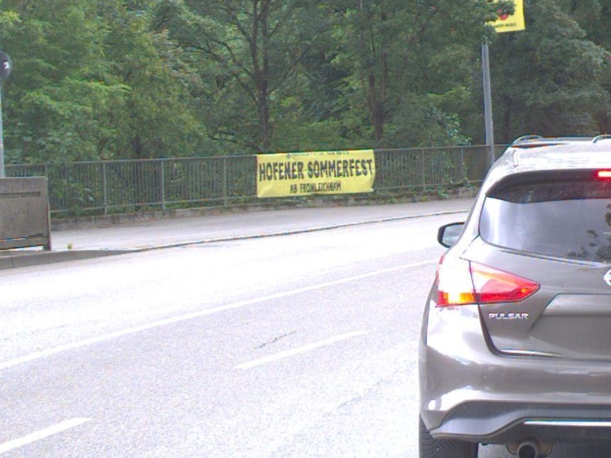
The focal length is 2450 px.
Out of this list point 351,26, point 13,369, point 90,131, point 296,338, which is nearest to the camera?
point 13,369

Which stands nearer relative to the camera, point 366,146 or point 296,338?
point 296,338

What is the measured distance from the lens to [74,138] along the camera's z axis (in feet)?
145

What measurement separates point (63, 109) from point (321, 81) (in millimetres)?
20367

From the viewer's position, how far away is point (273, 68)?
57487 millimetres

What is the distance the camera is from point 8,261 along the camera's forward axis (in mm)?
28240

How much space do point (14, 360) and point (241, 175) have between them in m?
36.2

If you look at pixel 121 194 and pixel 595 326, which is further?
pixel 121 194

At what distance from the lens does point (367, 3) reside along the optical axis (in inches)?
2237

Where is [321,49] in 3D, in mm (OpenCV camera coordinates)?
(387, -4126, 56637)

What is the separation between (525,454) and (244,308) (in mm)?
11795

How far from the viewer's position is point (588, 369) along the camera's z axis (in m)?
10.1

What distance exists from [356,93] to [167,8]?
19.9 metres

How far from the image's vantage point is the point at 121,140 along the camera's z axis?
51891 millimetres

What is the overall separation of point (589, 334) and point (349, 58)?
5521 centimetres

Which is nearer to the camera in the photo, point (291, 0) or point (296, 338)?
point (296, 338)

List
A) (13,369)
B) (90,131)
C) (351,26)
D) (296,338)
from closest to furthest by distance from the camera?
(13,369) < (296,338) < (90,131) < (351,26)

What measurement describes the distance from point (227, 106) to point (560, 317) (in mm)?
47559

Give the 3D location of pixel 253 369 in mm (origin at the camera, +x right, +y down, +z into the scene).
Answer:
(-348, 929, 16357)

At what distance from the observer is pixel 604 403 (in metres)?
10.00

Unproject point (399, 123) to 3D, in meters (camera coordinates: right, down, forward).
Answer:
(2.21, -2.47, 57.81)

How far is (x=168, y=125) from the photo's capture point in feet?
167

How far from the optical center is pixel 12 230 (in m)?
29.5
